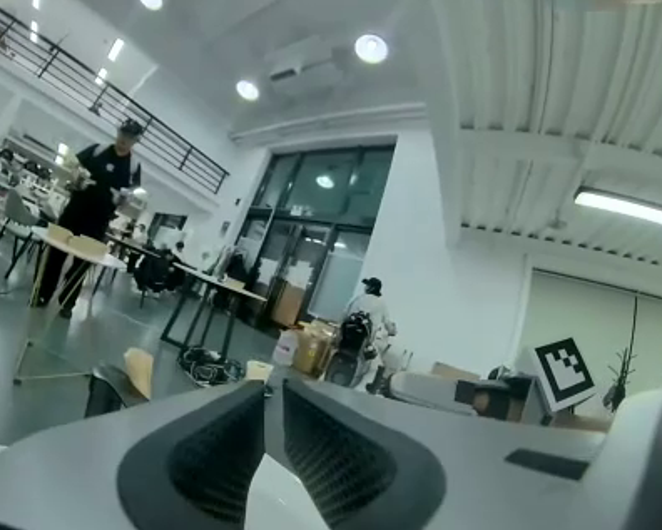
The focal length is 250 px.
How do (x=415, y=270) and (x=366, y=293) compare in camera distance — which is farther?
(x=415, y=270)

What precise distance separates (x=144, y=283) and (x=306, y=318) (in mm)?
2900

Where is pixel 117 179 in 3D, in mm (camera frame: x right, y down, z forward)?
(-1637, -671, 1474)

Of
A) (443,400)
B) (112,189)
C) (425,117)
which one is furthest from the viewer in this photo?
(425,117)

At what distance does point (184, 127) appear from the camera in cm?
534.8

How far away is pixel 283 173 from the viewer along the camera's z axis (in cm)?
624.6

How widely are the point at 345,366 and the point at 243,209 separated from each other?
15.827 feet

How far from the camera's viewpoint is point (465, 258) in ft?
11.753

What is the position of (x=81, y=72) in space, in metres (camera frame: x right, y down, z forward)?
(-5.253, -4.295, 2.964)

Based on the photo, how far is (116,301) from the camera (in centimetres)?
239.0

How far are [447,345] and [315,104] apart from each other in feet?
18.536

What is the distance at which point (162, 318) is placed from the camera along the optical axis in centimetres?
276.0

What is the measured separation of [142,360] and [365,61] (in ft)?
17.151

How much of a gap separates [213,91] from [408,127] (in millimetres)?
5054

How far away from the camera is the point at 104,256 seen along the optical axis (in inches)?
37.65

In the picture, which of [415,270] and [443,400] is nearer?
[443,400]

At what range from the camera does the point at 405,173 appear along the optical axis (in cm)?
437.4

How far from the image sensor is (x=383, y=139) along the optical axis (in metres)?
4.952

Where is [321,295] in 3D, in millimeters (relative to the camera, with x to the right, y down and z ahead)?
(-166, 568, 4761)

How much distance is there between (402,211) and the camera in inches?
165.40

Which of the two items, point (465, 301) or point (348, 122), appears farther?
point (348, 122)

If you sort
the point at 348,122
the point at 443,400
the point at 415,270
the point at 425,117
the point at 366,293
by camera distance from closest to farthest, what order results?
1. the point at 443,400
2. the point at 366,293
3. the point at 415,270
4. the point at 425,117
5. the point at 348,122

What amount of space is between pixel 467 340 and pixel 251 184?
225.19 inches
